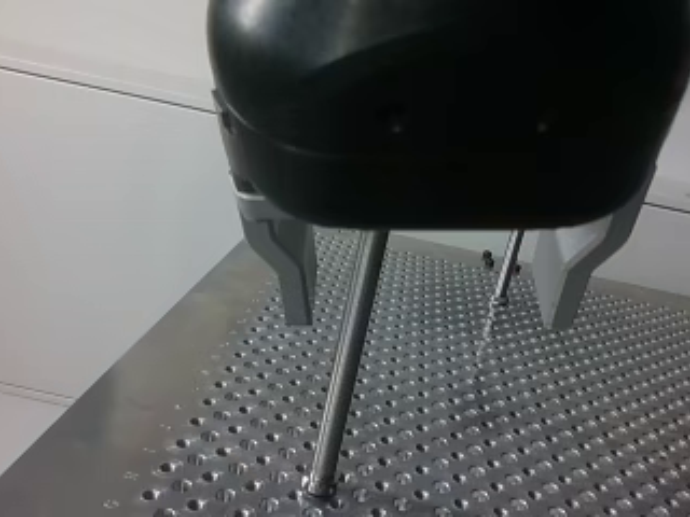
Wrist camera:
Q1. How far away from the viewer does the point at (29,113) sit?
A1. 124.5cm

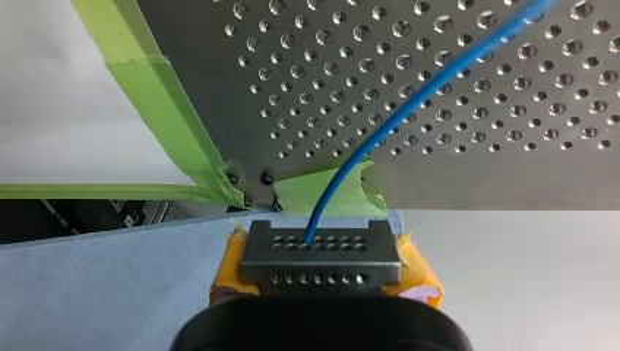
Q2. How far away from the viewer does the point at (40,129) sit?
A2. 34.9cm

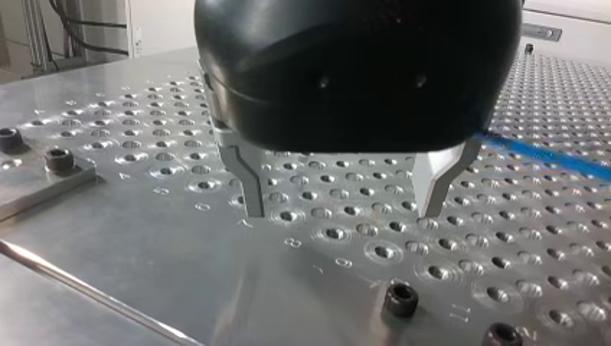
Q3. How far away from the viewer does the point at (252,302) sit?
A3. 13.1cm

